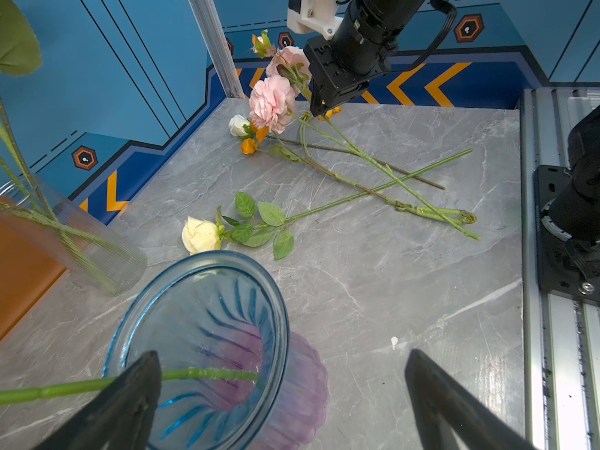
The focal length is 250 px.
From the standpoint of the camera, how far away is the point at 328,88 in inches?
11.32

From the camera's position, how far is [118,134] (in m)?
0.537

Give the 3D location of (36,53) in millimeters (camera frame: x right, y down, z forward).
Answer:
(-288, -175, 252)

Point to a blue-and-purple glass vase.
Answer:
(206, 331)

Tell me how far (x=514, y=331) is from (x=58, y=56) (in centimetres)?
78.8

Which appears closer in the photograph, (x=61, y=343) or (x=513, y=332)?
(x=513, y=332)

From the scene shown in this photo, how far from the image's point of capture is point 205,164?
22.84 inches

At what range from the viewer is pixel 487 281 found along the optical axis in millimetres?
336

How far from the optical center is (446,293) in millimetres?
335

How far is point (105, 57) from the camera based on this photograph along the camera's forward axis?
481 millimetres

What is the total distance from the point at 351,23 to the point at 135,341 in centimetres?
31.6

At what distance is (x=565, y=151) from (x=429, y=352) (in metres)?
0.387

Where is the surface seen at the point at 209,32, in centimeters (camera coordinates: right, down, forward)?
(-25.1, -49.4, 66.7)

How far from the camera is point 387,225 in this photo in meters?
0.405

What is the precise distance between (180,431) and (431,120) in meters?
0.593

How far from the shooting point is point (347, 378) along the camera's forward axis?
0.983 ft

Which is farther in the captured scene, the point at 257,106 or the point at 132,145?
the point at 132,145

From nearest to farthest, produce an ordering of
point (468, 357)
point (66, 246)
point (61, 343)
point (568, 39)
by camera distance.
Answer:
point (468, 357)
point (66, 246)
point (61, 343)
point (568, 39)
